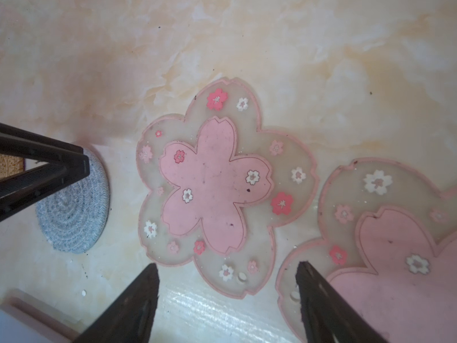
approach-axis distance from fingertips to the grey-blue coaster near (x=73, y=212): 4 in
the grey-blue coaster near (x=73, y=212) left/right of gripper: Left
